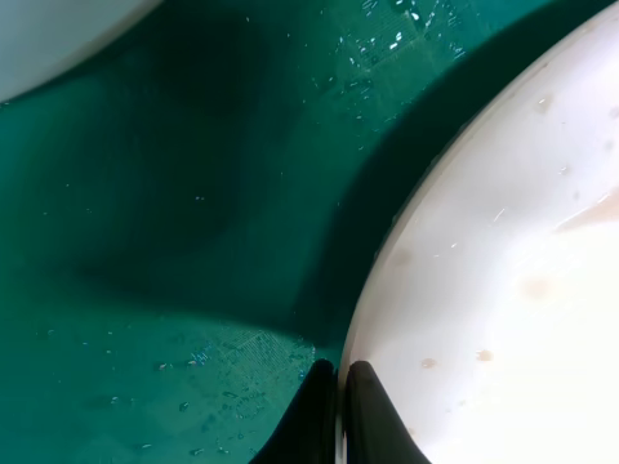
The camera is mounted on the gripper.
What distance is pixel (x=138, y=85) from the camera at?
8.0 cm
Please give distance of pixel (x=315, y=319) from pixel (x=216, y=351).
2.5 cm
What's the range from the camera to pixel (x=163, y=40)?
7.8 cm
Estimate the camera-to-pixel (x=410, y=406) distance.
11.0 cm
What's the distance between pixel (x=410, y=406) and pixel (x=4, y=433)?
10.1 cm
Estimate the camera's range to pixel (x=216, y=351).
10.3 cm
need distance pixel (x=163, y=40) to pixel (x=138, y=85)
0.9 cm
